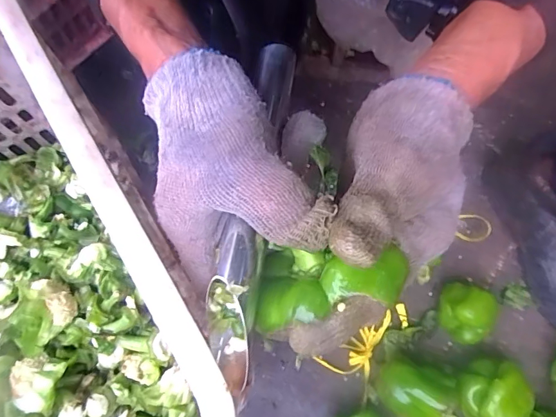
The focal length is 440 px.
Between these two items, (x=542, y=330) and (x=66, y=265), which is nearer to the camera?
(x=66, y=265)

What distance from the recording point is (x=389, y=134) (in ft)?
0.712

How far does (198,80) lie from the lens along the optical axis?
22.3 cm

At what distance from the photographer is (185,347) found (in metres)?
0.198

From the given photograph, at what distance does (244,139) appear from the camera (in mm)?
204

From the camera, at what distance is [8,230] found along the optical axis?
0.404 metres

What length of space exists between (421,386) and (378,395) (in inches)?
2.57

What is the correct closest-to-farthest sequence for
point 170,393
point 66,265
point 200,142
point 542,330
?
point 200,142 → point 170,393 → point 66,265 → point 542,330

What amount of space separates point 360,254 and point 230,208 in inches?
2.63

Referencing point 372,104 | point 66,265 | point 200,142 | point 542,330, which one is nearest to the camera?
point 200,142

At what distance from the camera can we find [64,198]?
0.448 m

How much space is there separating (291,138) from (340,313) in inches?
3.94

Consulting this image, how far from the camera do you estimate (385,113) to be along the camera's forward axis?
0.227 metres

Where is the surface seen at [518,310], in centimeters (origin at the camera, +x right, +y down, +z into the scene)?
(32.7, 13.9, 59.8)

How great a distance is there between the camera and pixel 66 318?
1.224 feet

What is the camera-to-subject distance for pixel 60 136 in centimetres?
22.9

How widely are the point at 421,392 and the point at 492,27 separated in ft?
1.301

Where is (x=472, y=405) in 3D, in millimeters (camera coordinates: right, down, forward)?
(226, 228, 510)

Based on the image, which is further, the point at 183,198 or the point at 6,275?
the point at 6,275

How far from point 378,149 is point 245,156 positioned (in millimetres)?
65

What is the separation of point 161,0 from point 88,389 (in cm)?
32.5

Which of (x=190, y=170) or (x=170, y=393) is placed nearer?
(x=190, y=170)

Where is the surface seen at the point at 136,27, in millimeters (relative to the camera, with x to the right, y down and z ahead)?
(-80, -102, 248)
